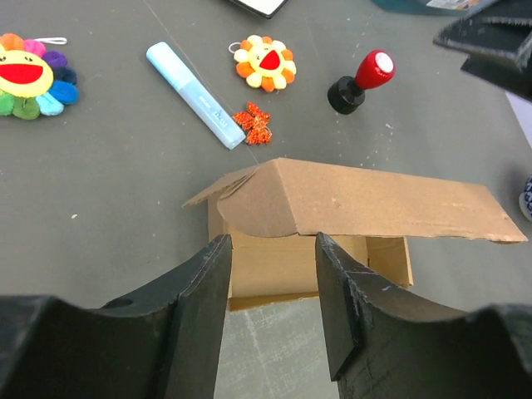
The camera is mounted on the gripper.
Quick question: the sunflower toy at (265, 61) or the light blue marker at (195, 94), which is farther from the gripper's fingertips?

the sunflower toy

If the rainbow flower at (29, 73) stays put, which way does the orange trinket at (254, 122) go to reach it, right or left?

left

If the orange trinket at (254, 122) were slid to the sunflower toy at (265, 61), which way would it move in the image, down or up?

up

